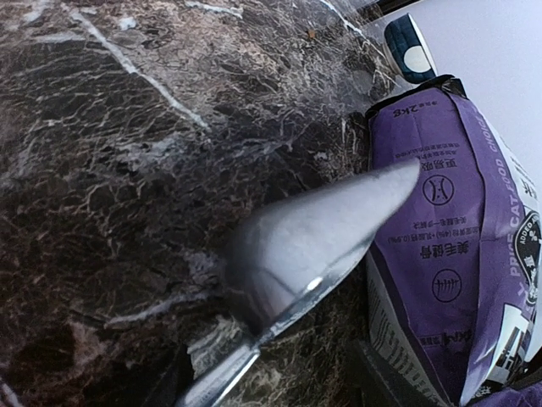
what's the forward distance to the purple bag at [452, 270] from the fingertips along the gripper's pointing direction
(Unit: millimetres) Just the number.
61

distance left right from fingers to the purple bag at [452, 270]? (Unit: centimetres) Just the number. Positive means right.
11.6

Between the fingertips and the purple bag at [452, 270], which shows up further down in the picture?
the fingertips

